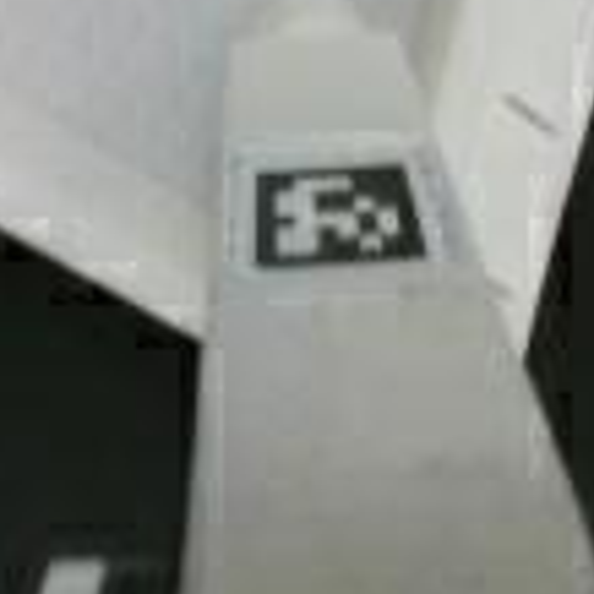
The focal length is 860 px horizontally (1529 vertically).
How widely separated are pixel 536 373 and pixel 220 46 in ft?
0.282

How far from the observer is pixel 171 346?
19.9 centimetres

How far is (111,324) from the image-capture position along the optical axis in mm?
197

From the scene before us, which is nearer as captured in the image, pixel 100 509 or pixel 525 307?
pixel 525 307

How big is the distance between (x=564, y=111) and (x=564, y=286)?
0.045m

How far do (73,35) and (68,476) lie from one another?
59mm

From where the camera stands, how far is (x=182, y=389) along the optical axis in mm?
201

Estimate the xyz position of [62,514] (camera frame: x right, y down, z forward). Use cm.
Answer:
(-5.5, 2.8, 20.6)

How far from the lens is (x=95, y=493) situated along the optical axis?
0.674 feet

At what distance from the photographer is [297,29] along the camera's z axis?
171 millimetres

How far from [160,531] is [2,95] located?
68mm

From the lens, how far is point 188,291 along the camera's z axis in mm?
166

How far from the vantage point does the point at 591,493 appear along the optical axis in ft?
0.690

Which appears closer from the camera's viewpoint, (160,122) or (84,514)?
(160,122)

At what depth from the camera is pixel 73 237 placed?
6.38 inches

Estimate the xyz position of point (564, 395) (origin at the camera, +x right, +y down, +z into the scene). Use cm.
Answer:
(6.3, 1.3, 20.5)

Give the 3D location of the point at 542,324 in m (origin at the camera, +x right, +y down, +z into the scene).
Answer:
(0.057, 0.004, 0.201)

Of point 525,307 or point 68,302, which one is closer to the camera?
point 525,307

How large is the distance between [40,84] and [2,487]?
2.19 inches

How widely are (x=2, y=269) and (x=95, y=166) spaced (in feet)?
0.097

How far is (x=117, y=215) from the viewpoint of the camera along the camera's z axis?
0.169 metres
